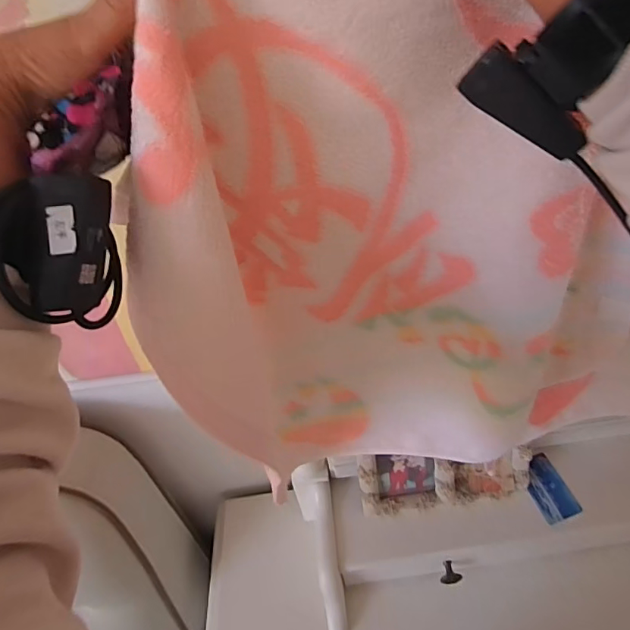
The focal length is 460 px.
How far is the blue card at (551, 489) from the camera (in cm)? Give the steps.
Opposite edges: (532, 456), (574, 517)
True span ≈ 10.5 cm
Span in the image = √((574 − 532)² + (517 − 456)²) = 74 px
Distance from the camera = focal length × true span ÷ span in the image = 460 × 10.5 ÷ 74 = 65.3 cm
